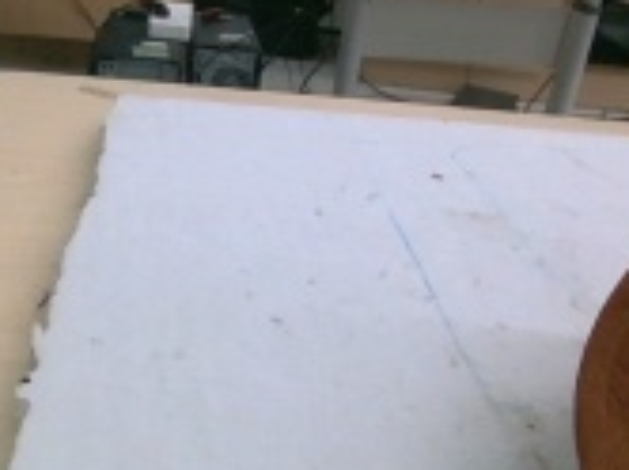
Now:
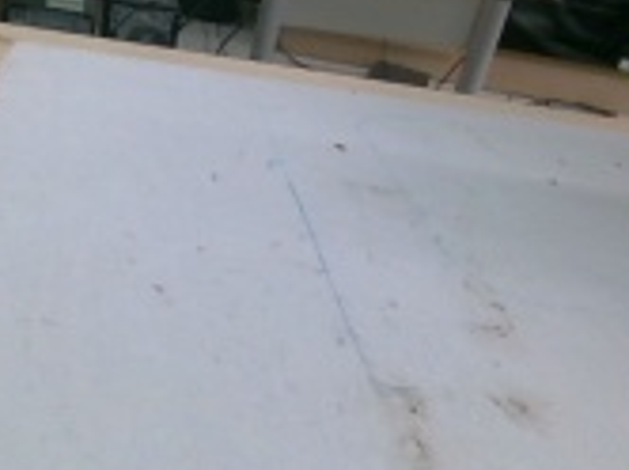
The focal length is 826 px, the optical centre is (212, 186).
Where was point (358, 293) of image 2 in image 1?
[466, 317]
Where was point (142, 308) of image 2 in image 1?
[262, 339]
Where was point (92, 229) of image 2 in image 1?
[209, 267]
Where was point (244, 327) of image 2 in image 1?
[360, 353]
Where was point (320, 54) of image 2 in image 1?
[403, 83]
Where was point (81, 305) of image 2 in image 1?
[206, 338]
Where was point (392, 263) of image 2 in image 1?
[498, 286]
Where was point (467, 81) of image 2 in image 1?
[558, 100]
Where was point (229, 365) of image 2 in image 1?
[349, 389]
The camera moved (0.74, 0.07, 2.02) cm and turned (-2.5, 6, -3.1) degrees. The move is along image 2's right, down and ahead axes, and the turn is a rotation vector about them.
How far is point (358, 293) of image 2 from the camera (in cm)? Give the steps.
Same point in image 1: (466, 317)
Lens distortion: small
Without the rotation = (466, 317) rotated by (2.5, -6, 3.1) degrees = (367, 288)
Shift in x = 367 - 358 = 9 px, too small to triangulate
Depth by eye ≈ 29.2 cm
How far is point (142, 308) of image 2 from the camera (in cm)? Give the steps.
Same point in image 1: (262, 339)
Lens distortion: small
Without the rotation = (262, 339) rotated by (2.5, -6, 3.1) degrees = (168, 302)
Shift in x = 168 - 142 = 26 px
Pixels from centre = 168 - 212 = -44 px
Depth = (focal length · move right - pixels from centre · move ahead) / shift = (826 · 0.74 - (-44) · 2.02) / 26 = (611.24 - (-88.88)) / 26 = 700.12 / 26 = 26.9 cm
